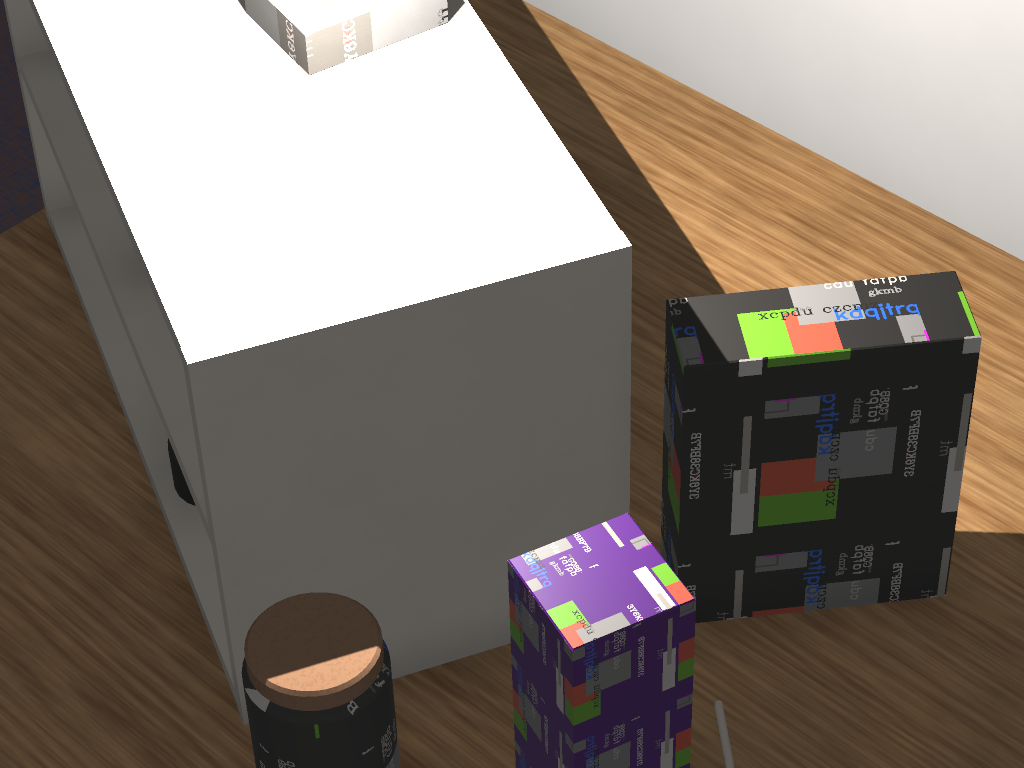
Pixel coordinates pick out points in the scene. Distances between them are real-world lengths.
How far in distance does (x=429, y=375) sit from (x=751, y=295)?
0.193m

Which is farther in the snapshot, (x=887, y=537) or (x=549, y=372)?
(x=887, y=537)

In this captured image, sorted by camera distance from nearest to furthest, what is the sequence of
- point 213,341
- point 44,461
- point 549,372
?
1. point 213,341
2. point 549,372
3. point 44,461

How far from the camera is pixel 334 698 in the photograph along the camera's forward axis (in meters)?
1.228

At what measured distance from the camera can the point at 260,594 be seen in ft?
4.374

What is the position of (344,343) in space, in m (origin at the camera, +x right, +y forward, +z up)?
(-0.085, 1.238, 0.021)

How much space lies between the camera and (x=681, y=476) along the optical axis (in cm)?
135.9

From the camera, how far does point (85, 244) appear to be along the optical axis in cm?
170.0

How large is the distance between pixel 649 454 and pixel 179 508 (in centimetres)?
29.7

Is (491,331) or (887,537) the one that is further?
(887,537)

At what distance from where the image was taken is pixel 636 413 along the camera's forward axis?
1579 mm

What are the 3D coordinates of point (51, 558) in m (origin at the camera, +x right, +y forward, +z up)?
(-0.282, 1.498, -0.107)

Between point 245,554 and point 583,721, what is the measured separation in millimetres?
219

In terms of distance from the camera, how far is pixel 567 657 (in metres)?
1.177

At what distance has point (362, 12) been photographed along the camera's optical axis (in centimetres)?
138.1

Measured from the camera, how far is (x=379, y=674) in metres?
1.252

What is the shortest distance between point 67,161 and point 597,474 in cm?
42.3
